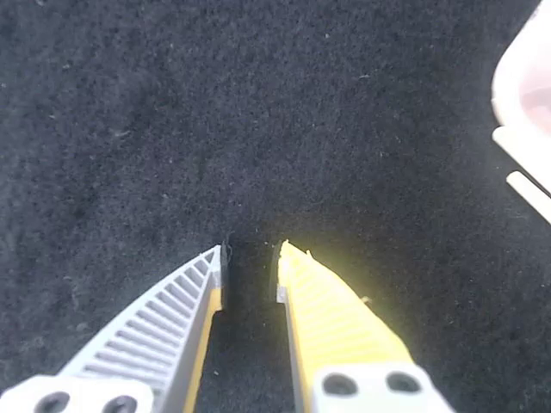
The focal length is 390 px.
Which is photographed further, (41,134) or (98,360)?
(41,134)

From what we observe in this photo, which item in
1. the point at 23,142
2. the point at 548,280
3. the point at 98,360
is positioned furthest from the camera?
the point at 548,280

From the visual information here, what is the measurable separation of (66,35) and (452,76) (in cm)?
12.1

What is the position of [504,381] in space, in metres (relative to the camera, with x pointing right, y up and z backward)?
(0.084, -0.063, -0.137)

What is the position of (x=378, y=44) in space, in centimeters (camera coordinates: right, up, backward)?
(3.6, 5.0, -12.6)

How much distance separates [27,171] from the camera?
11.5 centimetres

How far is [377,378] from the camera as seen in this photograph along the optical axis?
0.071 m

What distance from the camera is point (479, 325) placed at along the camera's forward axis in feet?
0.441

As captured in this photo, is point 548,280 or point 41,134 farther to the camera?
point 548,280

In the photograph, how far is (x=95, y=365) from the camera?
0.256 ft

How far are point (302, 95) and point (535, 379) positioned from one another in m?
0.129

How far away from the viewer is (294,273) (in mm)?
108

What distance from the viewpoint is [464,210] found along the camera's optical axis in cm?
13.2

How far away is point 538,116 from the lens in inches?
5.08

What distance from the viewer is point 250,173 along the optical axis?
0.123m

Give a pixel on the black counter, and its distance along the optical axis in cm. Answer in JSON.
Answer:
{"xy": [216, 113], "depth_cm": 12.1}

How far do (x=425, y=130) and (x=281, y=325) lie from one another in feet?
0.260

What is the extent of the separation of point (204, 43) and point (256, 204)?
5.2 cm

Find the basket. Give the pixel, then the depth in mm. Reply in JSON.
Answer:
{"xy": [527, 86], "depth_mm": 130}
